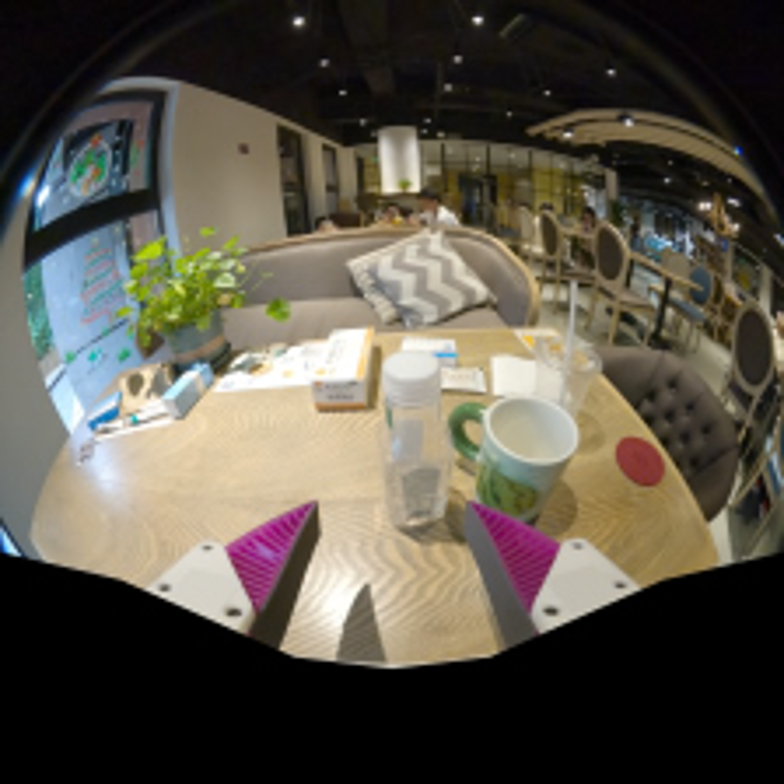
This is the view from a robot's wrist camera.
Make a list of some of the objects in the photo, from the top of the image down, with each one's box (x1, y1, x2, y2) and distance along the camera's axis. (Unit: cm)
gray sofa: [224, 228, 539, 350], 137.1 cm
gray chevron pillow: [368, 231, 490, 329], 115.3 cm
green potted plant: [116, 234, 290, 368], 42.2 cm
white orange box: [312, 329, 374, 410], 39.7 cm
clear drinking glass: [536, 336, 602, 416], 29.6 cm
clear plastic bottle: [382, 354, 452, 528], 21.2 cm
light blue box: [161, 371, 203, 416], 42.5 cm
white green mug: [448, 396, 578, 522], 28.0 cm
red round coaster: [616, 438, 665, 486], 29.6 cm

